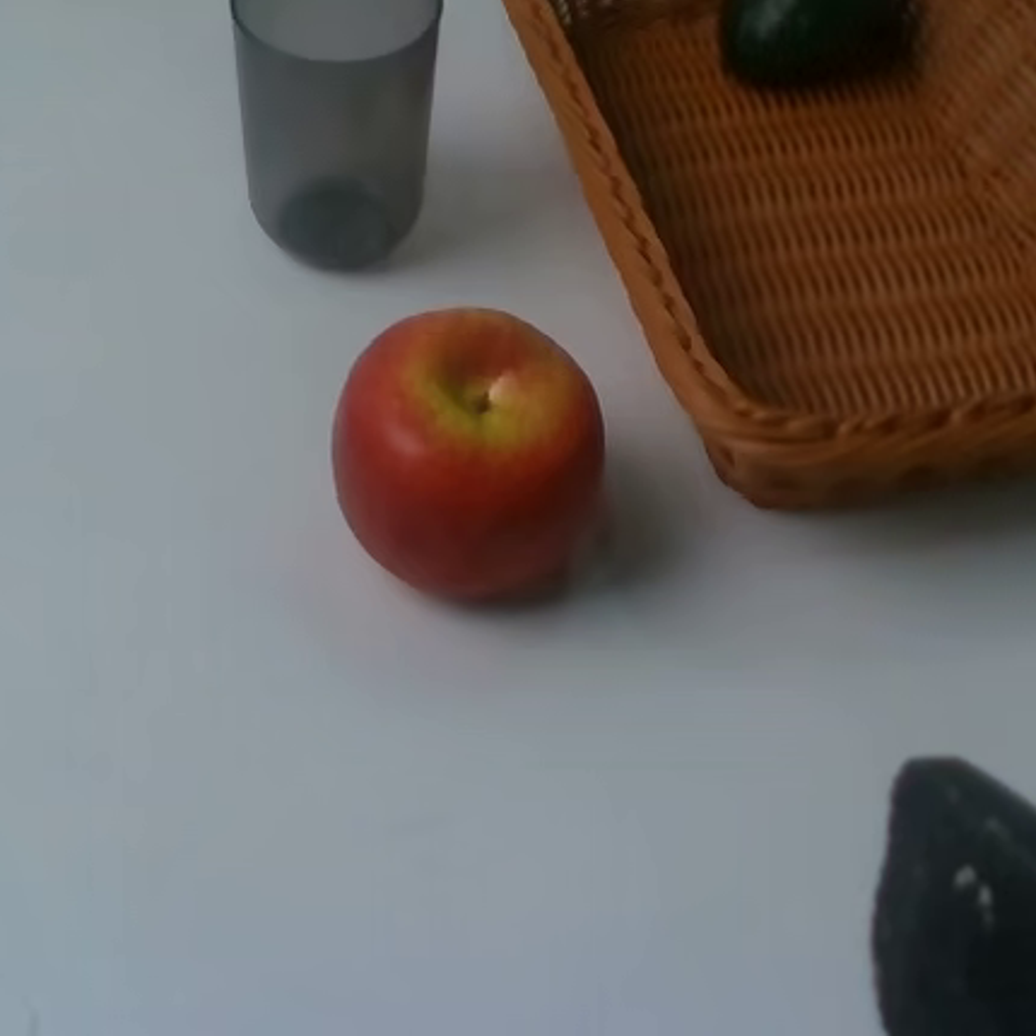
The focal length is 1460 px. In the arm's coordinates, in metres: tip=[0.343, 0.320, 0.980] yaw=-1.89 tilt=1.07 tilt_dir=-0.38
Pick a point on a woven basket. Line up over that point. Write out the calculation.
Woven basket: pixel (837, 442)
Spot straight below the gripper: below the picture
Gap right in the picture ~ 0.145 m
Gap up in the picture ~ 0.193 m
Picture right, in the arm's axes = (cos(yaw), sin(yaw)) = (cos(-1.89), sin(-1.89)) = (-0.314, -0.949)
Picture up, in the arm's axes = (-sin(yaw), cos(yaw)) = (0.949, -0.314)
Move = gap right * picture right + gap up * picture up = 0.145 * (-0.314, -0.949) + 0.193 * (0.949, -0.314) = (0.138, -0.198) m
Goal = tip + move = (0.343, 0.320) + (0.138, -0.198) = (0.481, 0.122) m
Length of the move = sqrt(0.138**2 + (-0.198)**2) = 0.241 m
Lined up to begin with (within 0.02 m)? 0.241 >= 0.02, so no
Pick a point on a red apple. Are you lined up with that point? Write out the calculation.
Red apple: pixel (468, 456)
Spot straight below the gripper: below the picture
Gap right in the picture ~ 0.046 m
Gap up in the picture ~ 0.185 m
Picture right, in the arm's axes = (cos(yaw), sin(yaw)) = (cos(-1.89), sin(-1.89)) = (-0.314, -0.949)
Picture up, in the arm's axes = (-sin(yaw), cos(yaw)) = (0.949, -0.314)
Move = gap right * picture right + gap up * picture up = 0.046 * (-0.314, -0.949) + 0.185 * (0.949, -0.314) = (0.161, -0.102) m
Goal = tip + move = (0.343, 0.320) + (0.161, -0.102) = (0.504, 0.218) m
Length of the move = sqrt(0.161**2 + (-0.102)**2) = 0.191 m
Lined up (within 0.02 m)? 0.191 >= 0.02, so no
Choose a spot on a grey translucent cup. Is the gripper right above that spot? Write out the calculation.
Grey translucent cup: pixel (336, 104)
Spot straight below the gripper: below the picture
Gap right in the picture ~ 0.010 m
Gap up in the picture ~ 0.314 m
Picture right, in the arm's axes = (cos(yaw), sin(yaw)) = (cos(-1.89), sin(-1.89)) = (-0.314, -0.949)
Picture up, in the arm's axes = (-sin(yaw), cos(yaw)) = (0.949, -0.314)
Move = gap right * picture right + gap up * picture up = 0.010 * (-0.314, -0.949) + 0.314 * (0.949, -0.314) = (0.295, -0.108) m
Goal = tip + move = (0.343, 0.320) + (0.295, -0.108) = (0.638, 0.212) m
Length of the move = sqrt(0.295**2 + (-0.108)**2) = 0.314 m
Lined up (within 0.02 m)? 0.314 >= 0.02, so no
